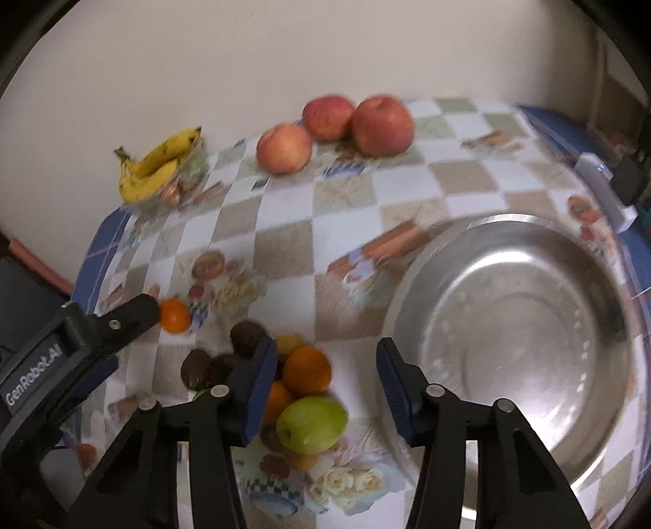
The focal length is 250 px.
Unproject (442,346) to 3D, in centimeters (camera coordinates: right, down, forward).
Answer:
(8.7, 4.9, 16.4)

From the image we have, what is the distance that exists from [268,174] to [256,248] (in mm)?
134

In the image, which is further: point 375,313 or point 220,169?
point 220,169

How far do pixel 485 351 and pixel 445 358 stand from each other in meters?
0.033

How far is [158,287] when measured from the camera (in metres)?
0.285

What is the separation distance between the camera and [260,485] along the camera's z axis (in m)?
0.148

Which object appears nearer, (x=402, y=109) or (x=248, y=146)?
(x=402, y=109)

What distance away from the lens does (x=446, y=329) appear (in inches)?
6.65

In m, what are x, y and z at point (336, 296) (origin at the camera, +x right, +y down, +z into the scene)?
(0.010, 0.014, 0.210)

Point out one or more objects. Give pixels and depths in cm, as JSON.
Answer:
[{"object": "lone orange", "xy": [175, 315], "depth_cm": 21.9}, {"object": "large steel bowl", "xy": [525, 334], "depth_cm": 14.7}]

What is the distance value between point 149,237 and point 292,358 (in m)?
0.360

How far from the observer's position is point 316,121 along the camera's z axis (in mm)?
284

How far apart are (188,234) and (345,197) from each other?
22.1cm

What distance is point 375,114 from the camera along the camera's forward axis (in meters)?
0.229

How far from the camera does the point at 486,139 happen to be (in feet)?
0.818

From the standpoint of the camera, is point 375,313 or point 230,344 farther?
point 230,344

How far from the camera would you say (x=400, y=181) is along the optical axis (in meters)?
0.241

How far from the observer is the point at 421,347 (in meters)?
0.166
